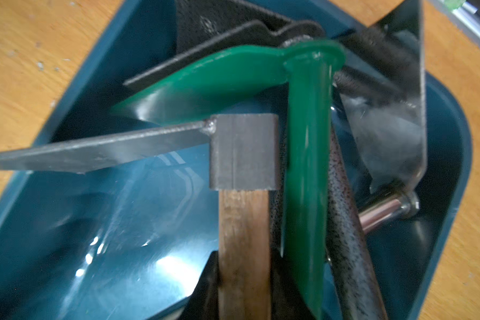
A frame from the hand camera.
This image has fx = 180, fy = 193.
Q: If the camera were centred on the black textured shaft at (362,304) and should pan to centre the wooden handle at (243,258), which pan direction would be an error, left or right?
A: right
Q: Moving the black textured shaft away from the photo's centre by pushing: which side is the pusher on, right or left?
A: left
